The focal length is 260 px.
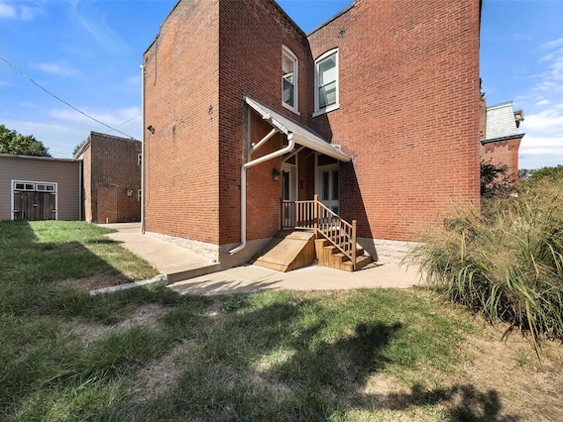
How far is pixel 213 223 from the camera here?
255 inches

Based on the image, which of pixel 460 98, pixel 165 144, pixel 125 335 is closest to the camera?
pixel 125 335

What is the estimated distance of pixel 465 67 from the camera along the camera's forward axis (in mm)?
6696

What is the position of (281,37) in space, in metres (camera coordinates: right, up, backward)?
(-0.04, 5.65, -8.50)

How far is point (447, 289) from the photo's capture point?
4.28 m

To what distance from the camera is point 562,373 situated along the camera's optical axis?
2690 millimetres

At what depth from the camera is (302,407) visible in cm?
207

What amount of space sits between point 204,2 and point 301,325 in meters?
8.19

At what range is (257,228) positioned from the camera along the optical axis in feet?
23.9

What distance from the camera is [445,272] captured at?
4.33 metres

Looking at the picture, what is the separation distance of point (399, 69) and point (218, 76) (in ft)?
17.0

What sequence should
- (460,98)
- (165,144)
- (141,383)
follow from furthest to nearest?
(165,144) → (460,98) → (141,383)

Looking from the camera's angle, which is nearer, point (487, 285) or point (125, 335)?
point (125, 335)

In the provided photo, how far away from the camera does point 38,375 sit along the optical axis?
2128mm

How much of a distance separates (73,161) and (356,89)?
1857 cm

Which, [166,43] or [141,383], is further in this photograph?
[166,43]

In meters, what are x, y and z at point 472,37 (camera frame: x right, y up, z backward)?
(4.61, 4.23, -6.61)

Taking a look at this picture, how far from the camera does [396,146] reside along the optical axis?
7707 mm

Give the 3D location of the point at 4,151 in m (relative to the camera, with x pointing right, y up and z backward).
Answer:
(-29.22, 6.30, -26.05)

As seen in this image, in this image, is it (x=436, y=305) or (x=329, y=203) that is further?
(x=329, y=203)

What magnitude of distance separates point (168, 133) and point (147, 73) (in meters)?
3.75

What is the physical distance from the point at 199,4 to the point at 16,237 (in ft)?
30.2

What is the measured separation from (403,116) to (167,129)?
741 cm
